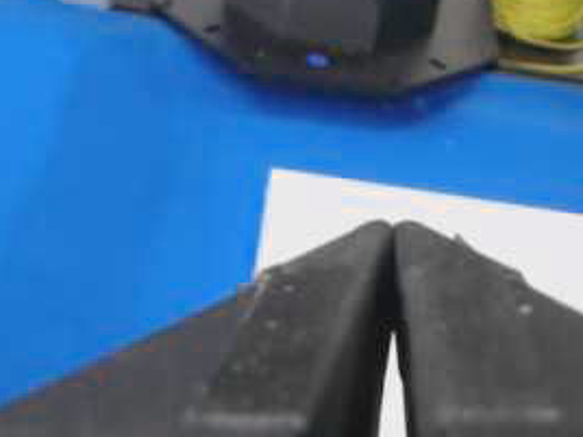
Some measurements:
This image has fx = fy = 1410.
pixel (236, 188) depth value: 651 mm
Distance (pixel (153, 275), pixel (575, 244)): 197 mm
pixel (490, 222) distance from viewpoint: 653 mm
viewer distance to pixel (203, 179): 653 mm
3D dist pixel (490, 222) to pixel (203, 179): 134 mm
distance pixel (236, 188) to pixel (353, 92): 102 mm
